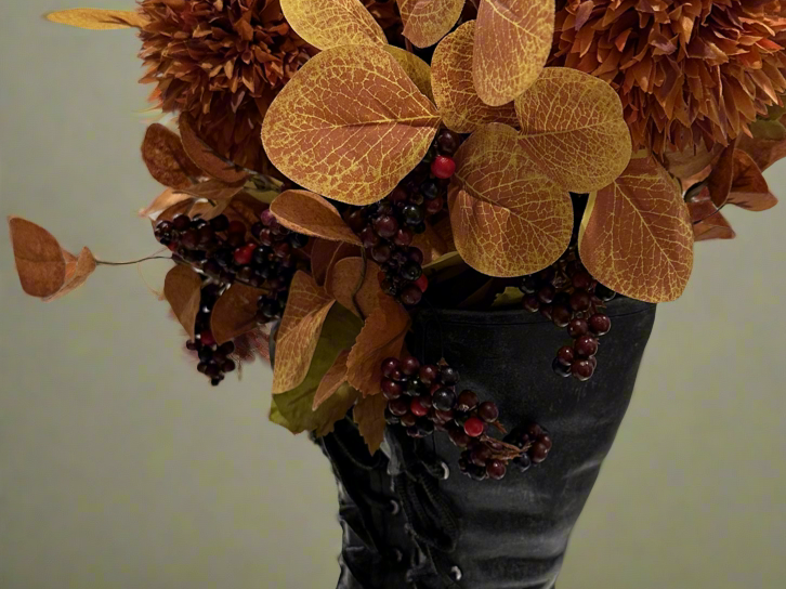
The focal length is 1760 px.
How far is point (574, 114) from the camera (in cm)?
47.3
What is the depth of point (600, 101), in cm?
46.8
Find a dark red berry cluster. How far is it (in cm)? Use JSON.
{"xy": [406, 220], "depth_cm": 51.1}
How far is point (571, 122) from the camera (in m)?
0.475
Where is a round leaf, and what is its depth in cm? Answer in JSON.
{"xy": [514, 13], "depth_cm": 44.8}
